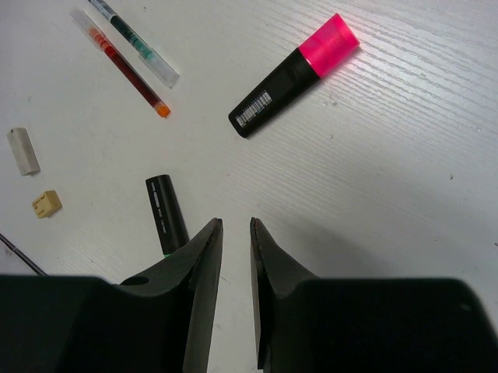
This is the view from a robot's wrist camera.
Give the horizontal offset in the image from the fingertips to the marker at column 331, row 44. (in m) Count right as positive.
0.059
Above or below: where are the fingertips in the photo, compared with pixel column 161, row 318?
Above.
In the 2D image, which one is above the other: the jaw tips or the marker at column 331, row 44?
The marker at column 331, row 44.
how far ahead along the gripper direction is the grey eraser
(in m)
0.162
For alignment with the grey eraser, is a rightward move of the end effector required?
Nope.
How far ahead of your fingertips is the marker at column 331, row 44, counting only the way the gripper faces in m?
0.119
